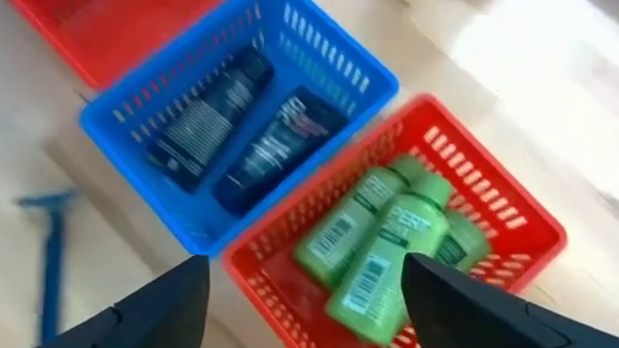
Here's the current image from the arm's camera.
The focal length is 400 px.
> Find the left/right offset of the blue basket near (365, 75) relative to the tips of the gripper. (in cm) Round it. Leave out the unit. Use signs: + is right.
4
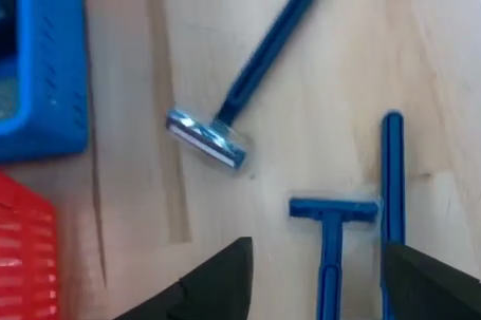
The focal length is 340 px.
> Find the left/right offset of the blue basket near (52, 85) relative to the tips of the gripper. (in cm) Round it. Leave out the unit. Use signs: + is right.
-11
